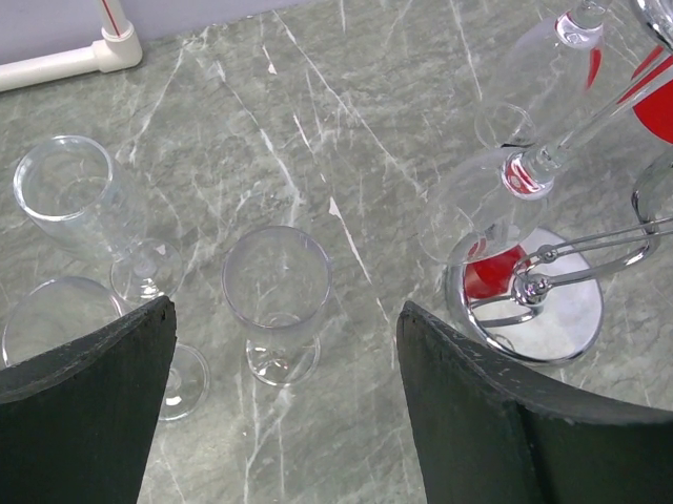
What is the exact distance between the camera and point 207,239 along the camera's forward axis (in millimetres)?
443

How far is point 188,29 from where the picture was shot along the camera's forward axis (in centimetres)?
53.9

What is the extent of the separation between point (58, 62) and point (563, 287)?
1.877 feet

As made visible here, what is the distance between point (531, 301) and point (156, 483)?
14.32 inches

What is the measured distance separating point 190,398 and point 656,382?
42.7cm

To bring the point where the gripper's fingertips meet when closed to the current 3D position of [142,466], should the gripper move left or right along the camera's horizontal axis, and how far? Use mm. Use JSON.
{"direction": "left", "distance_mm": 34}

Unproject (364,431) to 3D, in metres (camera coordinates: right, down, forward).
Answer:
(0.024, 0.155, 0.393)

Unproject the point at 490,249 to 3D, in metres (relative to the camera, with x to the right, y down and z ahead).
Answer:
(0.090, -0.002, 0.275)

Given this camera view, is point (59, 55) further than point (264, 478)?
Yes

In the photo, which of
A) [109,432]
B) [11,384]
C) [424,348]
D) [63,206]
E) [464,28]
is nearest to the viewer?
[11,384]

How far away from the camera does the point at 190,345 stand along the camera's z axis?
403 mm

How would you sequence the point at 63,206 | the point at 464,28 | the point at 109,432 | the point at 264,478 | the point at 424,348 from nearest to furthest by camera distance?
1. the point at 109,432
2. the point at 424,348
3. the point at 63,206
4. the point at 264,478
5. the point at 464,28

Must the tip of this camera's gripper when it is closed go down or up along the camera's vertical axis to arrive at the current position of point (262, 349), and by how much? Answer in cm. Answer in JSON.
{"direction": "down", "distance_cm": 7.0}

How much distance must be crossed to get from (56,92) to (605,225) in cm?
61.7

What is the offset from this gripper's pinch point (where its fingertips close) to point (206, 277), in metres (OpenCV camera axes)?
(-0.108, 0.006, 0.280)

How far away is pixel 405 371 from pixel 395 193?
36.2cm

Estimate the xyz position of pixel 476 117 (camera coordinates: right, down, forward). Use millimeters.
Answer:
(161, -156, 535)

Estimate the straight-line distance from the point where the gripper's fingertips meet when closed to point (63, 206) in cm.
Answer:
19.6

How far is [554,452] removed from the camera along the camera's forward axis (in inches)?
2.28

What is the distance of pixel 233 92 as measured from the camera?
0.512 m

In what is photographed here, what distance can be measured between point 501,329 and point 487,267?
0.059 m

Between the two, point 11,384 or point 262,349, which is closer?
point 11,384

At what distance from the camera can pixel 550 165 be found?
0.226 metres

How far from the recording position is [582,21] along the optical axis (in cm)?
26.0

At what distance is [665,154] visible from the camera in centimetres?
23.3

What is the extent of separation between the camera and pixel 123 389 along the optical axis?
102mm

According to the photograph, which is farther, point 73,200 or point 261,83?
point 261,83
